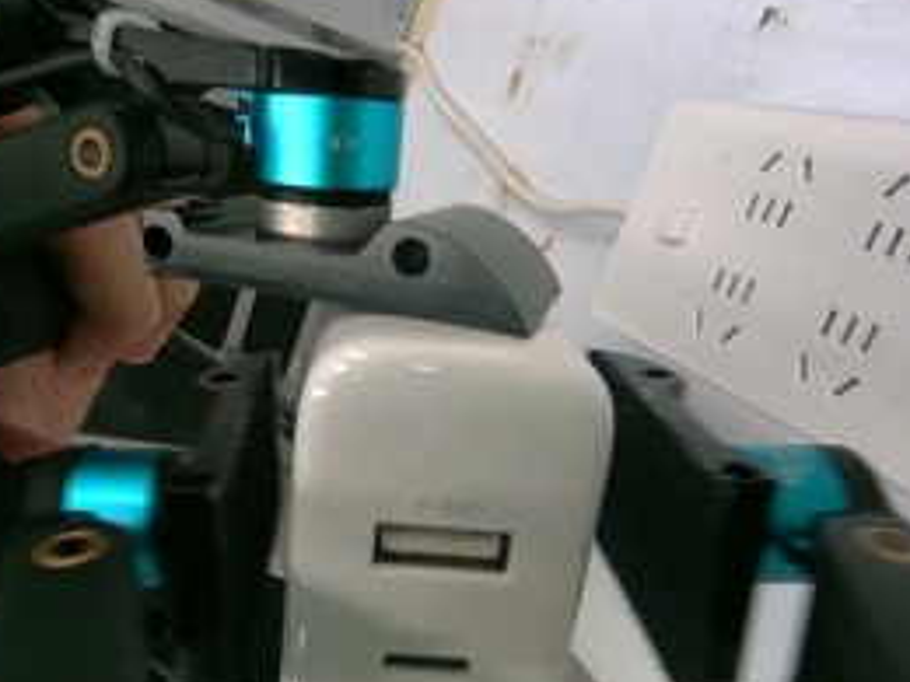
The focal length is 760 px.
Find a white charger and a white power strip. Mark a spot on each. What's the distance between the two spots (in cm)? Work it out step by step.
White charger: pixel (453, 417), depth ~ 5.3 cm
White power strip: pixel (852, 267), depth ~ 20.9 cm
Gap across the image ~ 13.5 cm
Depth gap = 20.9 - 5.3 = 15.6 cm
Total distance = sqrt(gap across the image**2 + depth gap**2) = sqrt(13.5**2 + 15.6**2) = 20.6 cm
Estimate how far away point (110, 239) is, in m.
0.132
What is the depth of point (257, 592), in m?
0.089
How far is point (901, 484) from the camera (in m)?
0.187
